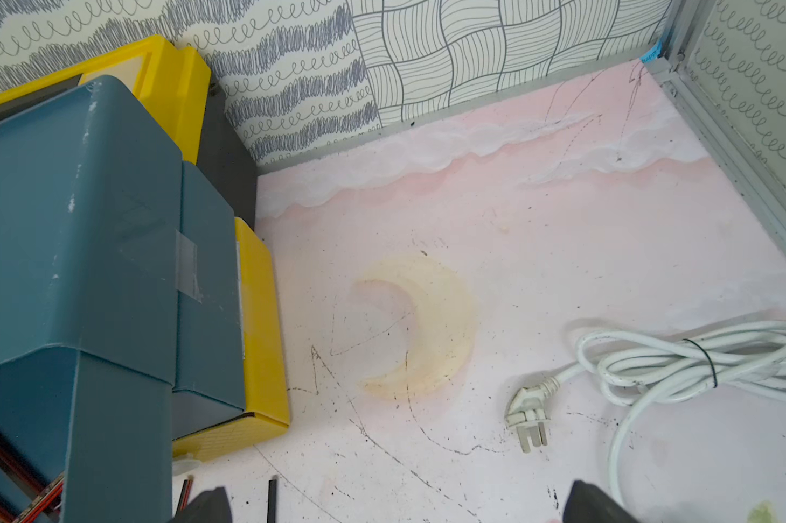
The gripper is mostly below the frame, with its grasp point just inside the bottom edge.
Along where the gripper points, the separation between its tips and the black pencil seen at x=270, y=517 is 14.4 cm.
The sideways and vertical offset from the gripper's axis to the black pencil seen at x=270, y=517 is 11.1 cm left and 21.6 cm down.
